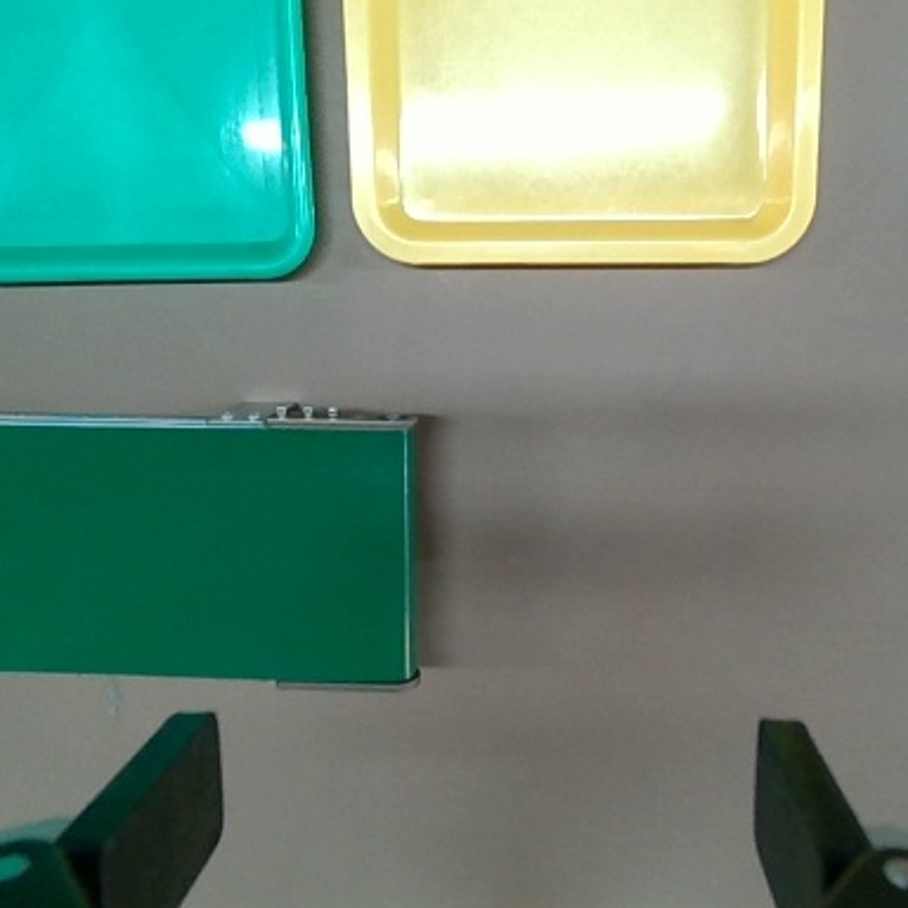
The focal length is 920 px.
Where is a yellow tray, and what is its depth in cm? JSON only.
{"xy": [585, 15], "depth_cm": 52.4}
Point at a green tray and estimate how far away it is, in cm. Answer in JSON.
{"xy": [81, 31], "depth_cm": 53.2}
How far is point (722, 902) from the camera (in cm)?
62.4
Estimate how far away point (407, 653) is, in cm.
52.9
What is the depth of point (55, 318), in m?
0.562
